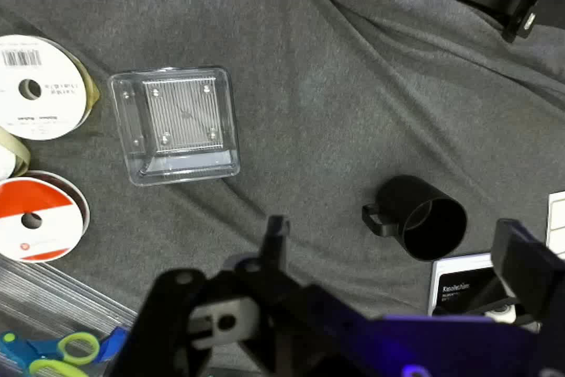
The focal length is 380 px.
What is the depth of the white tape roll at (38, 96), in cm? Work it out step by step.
Real size: about 10.0 cm
Edges: (38, 37), (38, 139)
Size in the image = 139 - 37 = 102 px
Distance = focal length * real size / size in the image = 380 * 10.0 / 102 = 37.3 cm
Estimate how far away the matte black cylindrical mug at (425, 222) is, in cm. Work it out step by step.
Real size: about 12.3 cm
Edges: (377, 193), (459, 243)
Size in the image = sqrt((459 - 377)^2 + (243 - 193)^2) = 96 px
Distance = focal length * real size / size in the image = 380 * 12.3 / 96 = 48.7 cm
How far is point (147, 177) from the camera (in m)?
0.430
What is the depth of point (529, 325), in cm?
65.7
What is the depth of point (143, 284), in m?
0.501
